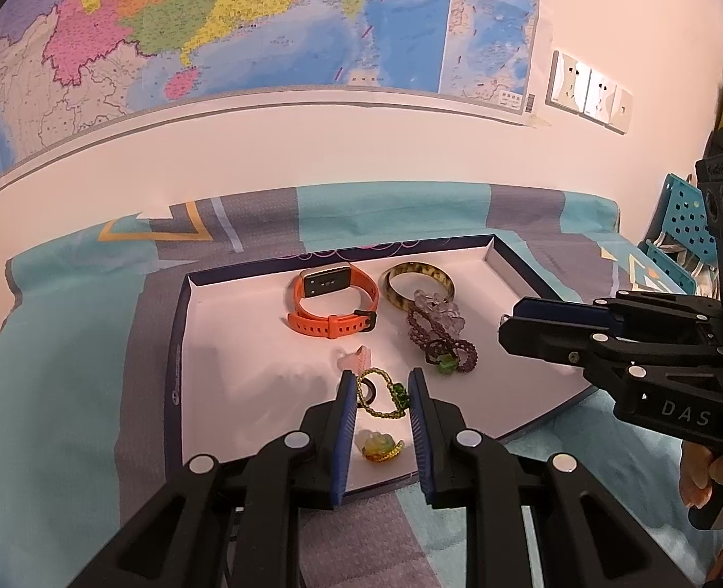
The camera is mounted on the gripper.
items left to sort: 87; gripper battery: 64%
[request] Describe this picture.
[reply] Black gripper jaws reach towards a white tray of jewellery and a fitness band, set on a teal and grey patterned cloth in front of a wall with a colourful map.
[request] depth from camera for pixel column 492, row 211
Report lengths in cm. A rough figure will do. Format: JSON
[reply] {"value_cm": 40}
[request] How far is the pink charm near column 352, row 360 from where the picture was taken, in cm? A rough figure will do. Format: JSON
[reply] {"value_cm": 21}
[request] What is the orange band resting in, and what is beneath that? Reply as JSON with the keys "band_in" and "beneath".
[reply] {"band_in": "white tray with a dark rim", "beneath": "teal and grey patterned cloth"}
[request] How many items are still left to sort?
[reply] 87 items
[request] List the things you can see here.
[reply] A shallow tray holding a fitness band and several pieces of jewellery, a striped cloth, a wall map, wall sockets, a teal perforated object, gripper jaws and part of a hand.
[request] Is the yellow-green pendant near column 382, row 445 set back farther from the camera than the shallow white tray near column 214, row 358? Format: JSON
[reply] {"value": false}
